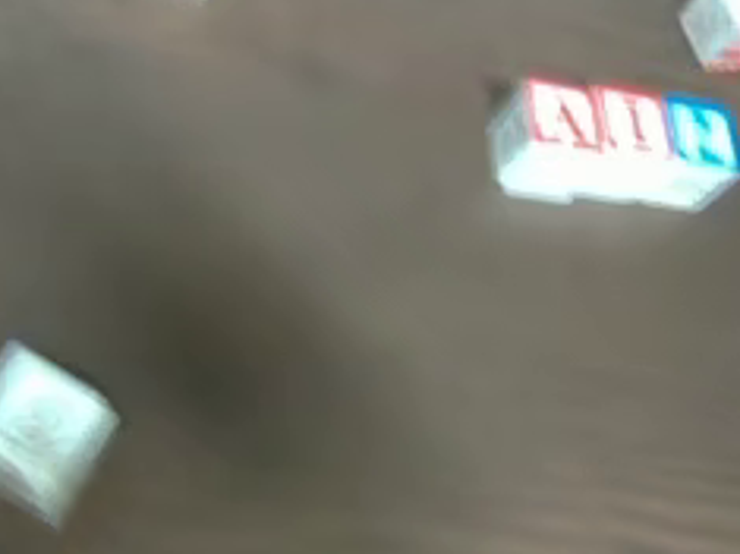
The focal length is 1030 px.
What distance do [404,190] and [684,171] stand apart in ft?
0.361

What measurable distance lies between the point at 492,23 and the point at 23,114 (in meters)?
0.201

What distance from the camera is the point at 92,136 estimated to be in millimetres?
349

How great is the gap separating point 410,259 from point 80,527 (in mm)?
152

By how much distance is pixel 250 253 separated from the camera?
0.351 meters

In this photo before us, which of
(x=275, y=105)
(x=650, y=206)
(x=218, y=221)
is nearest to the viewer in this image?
(x=218, y=221)

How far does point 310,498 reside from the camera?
321 mm

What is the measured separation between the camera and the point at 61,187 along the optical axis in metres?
0.337

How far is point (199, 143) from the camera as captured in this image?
1.193ft

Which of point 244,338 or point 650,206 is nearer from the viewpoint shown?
point 244,338

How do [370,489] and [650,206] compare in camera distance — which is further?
[650,206]

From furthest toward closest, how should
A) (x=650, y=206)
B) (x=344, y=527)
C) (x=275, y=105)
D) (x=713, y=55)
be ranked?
1. (x=713, y=55)
2. (x=650, y=206)
3. (x=275, y=105)
4. (x=344, y=527)

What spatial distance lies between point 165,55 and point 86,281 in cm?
9.9

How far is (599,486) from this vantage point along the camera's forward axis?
360 mm

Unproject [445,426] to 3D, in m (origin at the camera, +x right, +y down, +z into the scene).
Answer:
(0.024, 0.051, 0.349)

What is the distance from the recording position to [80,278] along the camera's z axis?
0.325m

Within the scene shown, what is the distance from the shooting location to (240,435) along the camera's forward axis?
321 millimetres

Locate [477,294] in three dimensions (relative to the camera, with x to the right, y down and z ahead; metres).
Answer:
(0.037, 0.007, 0.377)

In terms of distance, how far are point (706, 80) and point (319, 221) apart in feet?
0.677

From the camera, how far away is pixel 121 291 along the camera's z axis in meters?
0.328

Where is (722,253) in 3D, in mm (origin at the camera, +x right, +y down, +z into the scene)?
(140, -9, 428)

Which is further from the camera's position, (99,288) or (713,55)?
(713,55)

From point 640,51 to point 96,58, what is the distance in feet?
0.781
